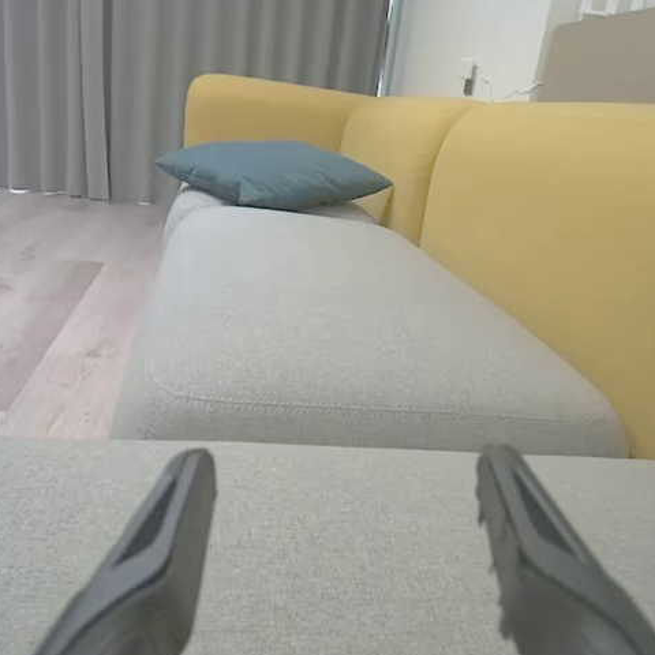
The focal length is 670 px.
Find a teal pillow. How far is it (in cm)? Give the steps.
Pixel: (259, 173)
Endpoints: (172, 175), (381, 175)
Size in pixels = 381 - 172 = 209 px
True size ≈ 56.8 cm
Depth = focal length · true size / size in pixels = 670 · 56.8 / 209 = 182.1 cm
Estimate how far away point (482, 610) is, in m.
0.334
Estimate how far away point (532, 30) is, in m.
1.819
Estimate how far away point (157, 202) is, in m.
3.598
